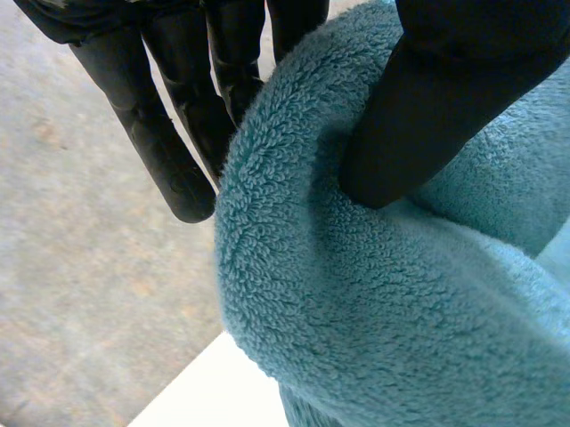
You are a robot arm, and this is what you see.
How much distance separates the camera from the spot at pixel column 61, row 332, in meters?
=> 0.51
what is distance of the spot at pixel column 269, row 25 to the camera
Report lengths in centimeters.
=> 59
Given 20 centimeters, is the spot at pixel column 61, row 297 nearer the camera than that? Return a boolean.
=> False
